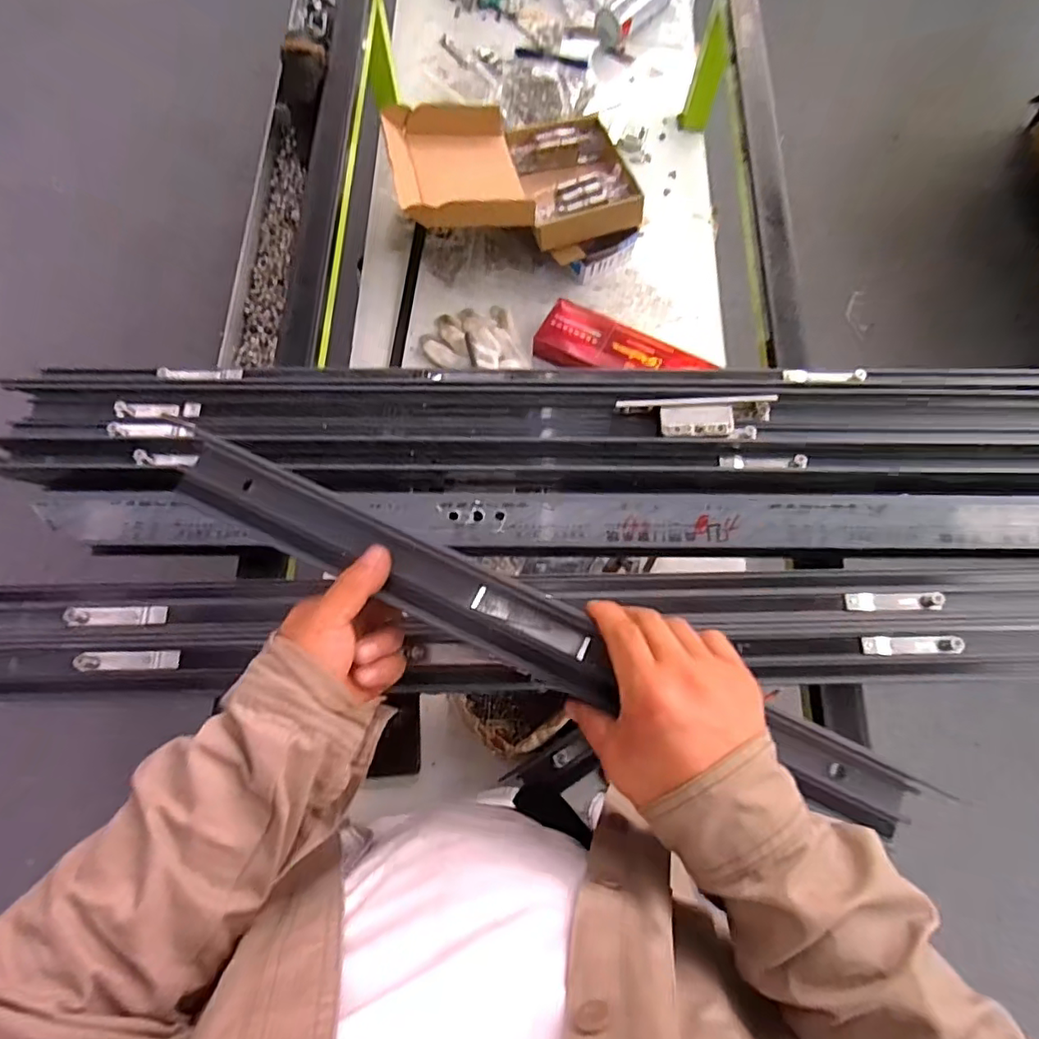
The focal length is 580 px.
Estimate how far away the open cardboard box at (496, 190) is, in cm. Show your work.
Edge pixels: (390, 170), (643, 196)
Actual size ≈ 39.9 cm
Size in the image = √((643 - 390)² + (196 - 170)²) = 254 px
Depth = focal length · actual size / size in the image = 580 · 39.9 / 254 = 91.1 cm
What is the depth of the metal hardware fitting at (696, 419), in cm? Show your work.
Edge pixels: (615, 406), (778, 400)
Actual size ≈ 16.4 cm
Size in the image = √((778 - 615)² + (406 - 400)²) = 163 px
Depth = focal length · actual size / size in the image = 580 · 16.4 / 163 = 58.4 cm
